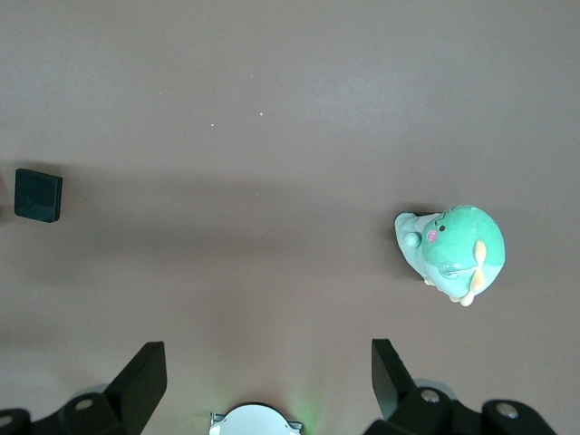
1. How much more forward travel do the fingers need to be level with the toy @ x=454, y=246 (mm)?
279mm.
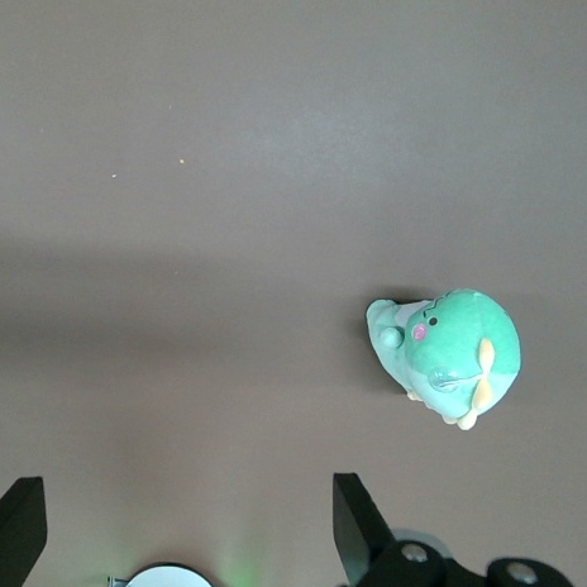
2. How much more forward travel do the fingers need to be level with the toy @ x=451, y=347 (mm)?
280mm.
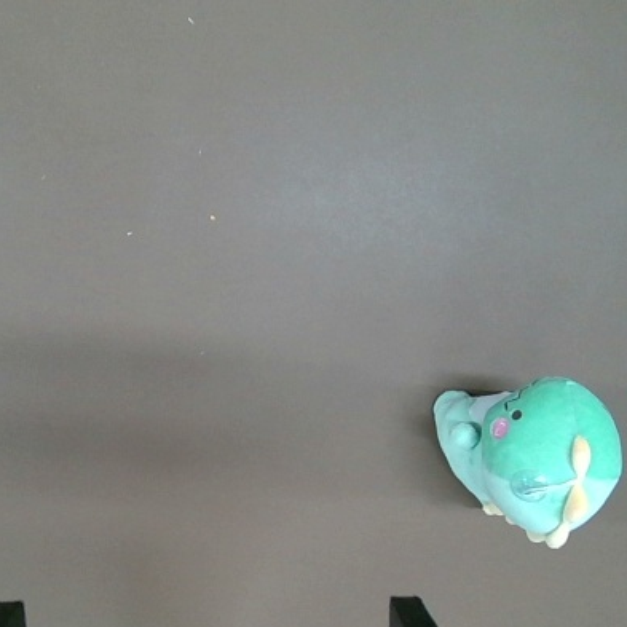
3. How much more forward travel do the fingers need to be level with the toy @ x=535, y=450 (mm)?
298mm.
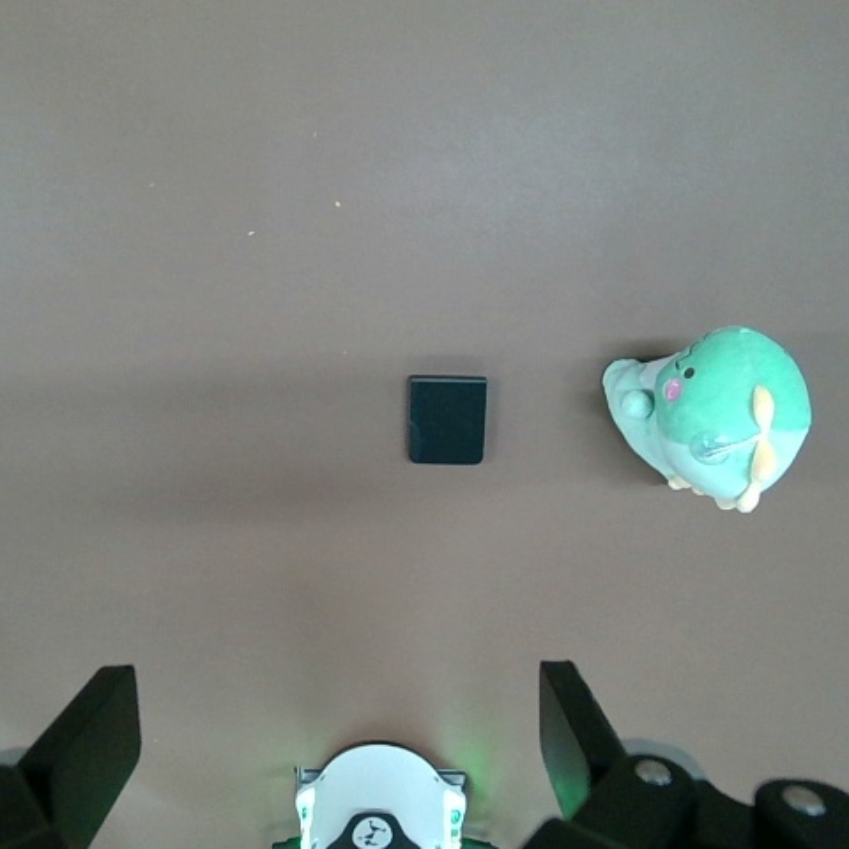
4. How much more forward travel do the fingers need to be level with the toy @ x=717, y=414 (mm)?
312mm.
